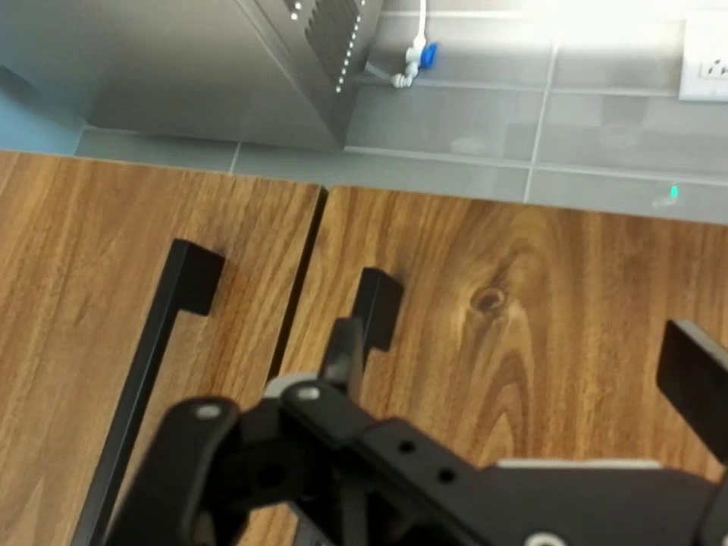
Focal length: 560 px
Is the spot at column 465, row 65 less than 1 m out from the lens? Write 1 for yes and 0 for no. 1
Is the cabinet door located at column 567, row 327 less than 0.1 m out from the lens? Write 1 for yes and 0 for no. 0
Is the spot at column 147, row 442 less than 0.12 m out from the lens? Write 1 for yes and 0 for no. 0
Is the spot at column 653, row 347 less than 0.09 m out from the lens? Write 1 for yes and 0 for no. 0
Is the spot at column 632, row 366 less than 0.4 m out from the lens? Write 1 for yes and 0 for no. 1
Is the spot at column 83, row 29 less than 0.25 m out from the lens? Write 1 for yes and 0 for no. 0
